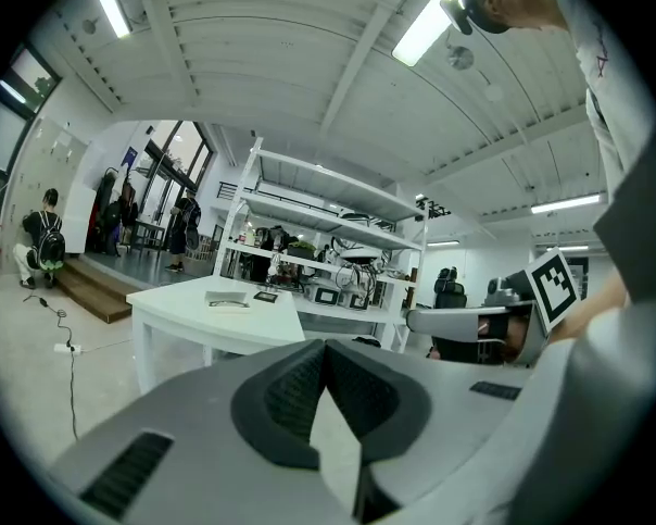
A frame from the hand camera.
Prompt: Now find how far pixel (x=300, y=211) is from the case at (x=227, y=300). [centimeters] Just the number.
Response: 93

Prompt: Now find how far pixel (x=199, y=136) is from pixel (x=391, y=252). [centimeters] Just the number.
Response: 700

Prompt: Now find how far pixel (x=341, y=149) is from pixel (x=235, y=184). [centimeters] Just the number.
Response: 614

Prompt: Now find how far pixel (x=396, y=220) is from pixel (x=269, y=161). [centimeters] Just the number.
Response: 179

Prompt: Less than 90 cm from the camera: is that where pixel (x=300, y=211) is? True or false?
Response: False

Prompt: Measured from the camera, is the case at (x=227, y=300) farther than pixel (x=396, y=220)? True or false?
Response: False

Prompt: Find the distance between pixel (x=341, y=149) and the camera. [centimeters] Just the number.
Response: 199

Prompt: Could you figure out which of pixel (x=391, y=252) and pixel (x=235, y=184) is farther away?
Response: pixel (x=235, y=184)

